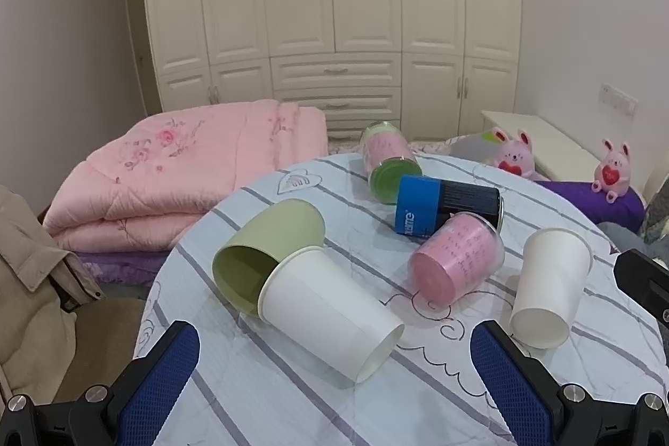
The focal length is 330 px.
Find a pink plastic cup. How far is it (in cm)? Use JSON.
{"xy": [466, 252], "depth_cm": 25.3}
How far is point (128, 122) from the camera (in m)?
2.807
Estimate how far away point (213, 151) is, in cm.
100.7
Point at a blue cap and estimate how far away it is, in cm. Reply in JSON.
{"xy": [418, 197], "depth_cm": 32.1}
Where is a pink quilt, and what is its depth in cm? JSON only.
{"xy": [145, 187], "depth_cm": 80.3}
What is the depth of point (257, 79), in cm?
183.7
